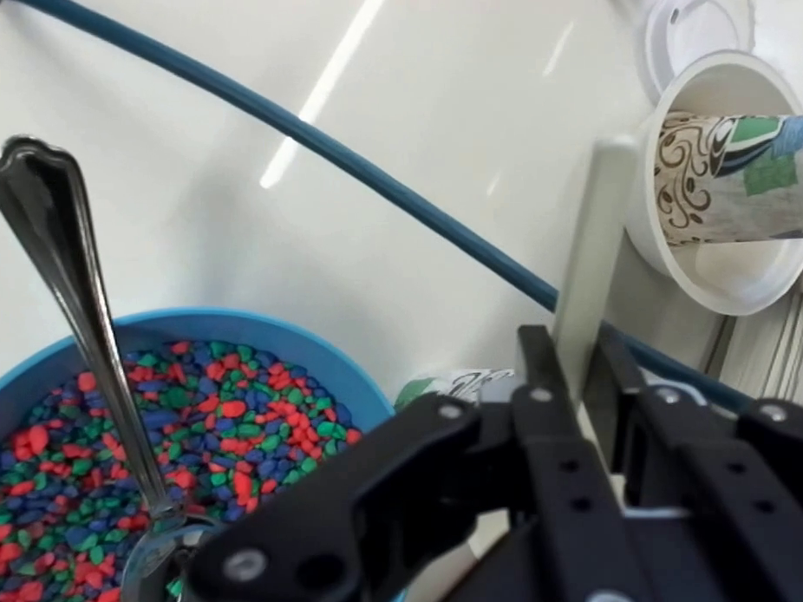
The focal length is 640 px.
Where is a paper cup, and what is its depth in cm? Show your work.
Position in the image: (762, 179)
Edge pixels: (769, 116), (769, 239)
Size in pixels = 239 - 116 = 123 px
Real size ≈ 6.6 cm
Depth = focal length * real size / size in pixels = 640 * 6.6 / 123 = 34.3 cm
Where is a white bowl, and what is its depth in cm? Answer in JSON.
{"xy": [735, 276], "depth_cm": 41.5}
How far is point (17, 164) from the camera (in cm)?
18.6
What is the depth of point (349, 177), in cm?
32.0
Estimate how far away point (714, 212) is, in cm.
36.2
